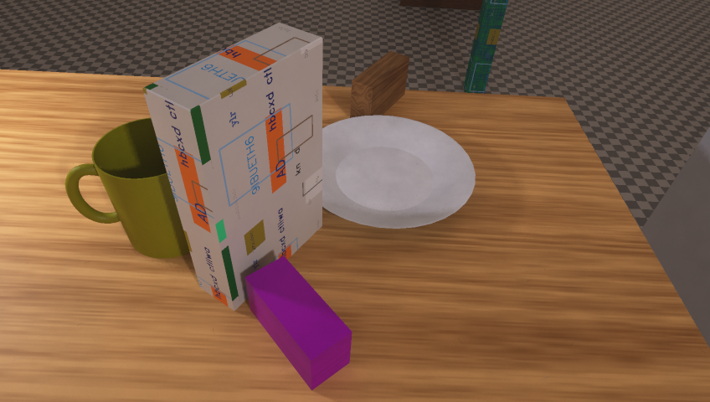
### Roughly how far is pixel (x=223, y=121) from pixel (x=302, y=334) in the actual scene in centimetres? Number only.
15.7

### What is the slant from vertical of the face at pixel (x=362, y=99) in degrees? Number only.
0

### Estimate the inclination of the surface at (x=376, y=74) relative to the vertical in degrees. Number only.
90

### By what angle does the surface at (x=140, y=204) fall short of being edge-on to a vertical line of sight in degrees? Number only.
2

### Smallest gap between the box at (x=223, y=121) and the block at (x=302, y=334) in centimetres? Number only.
1.0

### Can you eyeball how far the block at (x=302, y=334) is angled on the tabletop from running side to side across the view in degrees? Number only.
51

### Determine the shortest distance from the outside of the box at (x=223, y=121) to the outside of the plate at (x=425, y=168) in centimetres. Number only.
0.4

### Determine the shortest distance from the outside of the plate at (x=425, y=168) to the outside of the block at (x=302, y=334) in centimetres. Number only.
8.4

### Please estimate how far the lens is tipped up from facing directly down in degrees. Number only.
47

